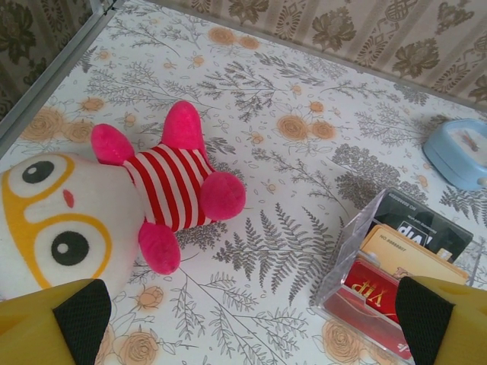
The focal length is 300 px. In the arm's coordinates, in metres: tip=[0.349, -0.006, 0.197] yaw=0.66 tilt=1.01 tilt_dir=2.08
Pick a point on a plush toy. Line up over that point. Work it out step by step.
Plush toy: pixel (114, 205)
Where the gripper would land: (203, 333)
Gap right in the image ≈ -0.073 m
Gap up in the image ≈ 0.074 m
Image right, in the arm's axes = (cos(yaw), sin(yaw)) = (cos(0.66), sin(0.66)) = (0.790, 0.613)
Image up, in the arm's axes = (-sin(yaw), cos(yaw)) = (-0.613, 0.790)
Move = gap right · image right + gap up · image up = -0.073 · (0.790, 0.613) + 0.074 · (-0.613, 0.790) = (-0.103, 0.014) m
New position = tip + move = (0.349, -0.006) + (-0.103, 0.014) = (0.246, 0.008) m
Length of the move = √((-0.103)² + 0.014²) = 0.104 m
Lined up before the move (within 0.02 m)? 0.104 ≥ 0.02, so no
